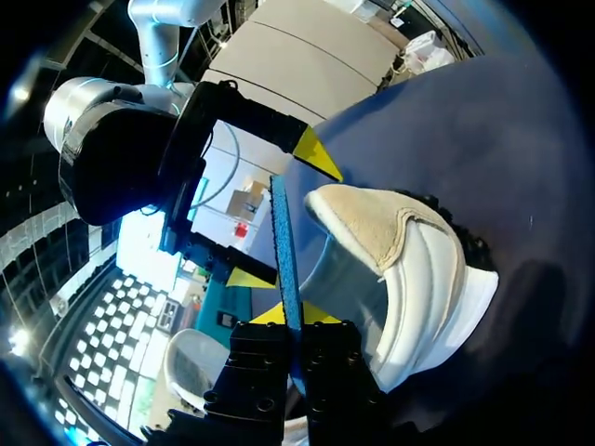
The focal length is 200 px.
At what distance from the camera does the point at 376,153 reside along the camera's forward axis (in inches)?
10.46

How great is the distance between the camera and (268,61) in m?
1.511

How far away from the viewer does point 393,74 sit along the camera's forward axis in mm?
1693

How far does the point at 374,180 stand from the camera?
0.251m

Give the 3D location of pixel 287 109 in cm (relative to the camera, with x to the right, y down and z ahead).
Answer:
(-8.8, -124.7, 180.0)

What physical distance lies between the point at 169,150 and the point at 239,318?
0.476 metres

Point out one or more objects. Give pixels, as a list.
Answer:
- insole (284, 242)
- shoe (409, 269)

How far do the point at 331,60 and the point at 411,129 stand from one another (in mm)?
2260

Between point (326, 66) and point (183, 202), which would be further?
point (326, 66)

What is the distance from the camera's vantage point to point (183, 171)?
0.377 ft

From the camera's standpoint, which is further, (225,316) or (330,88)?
(330,88)

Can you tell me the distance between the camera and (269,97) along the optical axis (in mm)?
1701

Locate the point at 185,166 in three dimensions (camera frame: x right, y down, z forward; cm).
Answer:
(-7.5, -4.1, 11.3)

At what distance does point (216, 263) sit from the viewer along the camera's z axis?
136 millimetres

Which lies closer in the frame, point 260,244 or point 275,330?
point 275,330

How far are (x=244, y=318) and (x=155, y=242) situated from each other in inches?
50.71

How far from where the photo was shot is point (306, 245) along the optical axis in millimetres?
374

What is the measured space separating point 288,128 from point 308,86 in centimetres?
217.8
